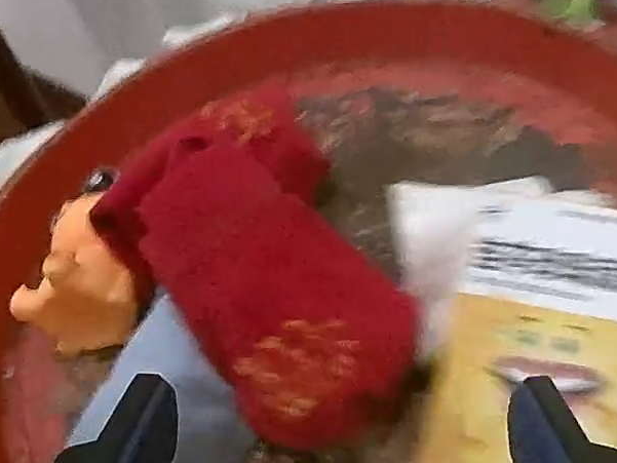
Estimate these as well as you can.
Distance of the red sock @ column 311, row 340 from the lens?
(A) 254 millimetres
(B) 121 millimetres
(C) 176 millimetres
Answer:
C
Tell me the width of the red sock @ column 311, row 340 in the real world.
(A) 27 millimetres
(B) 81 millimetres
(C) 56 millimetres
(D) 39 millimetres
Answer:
C
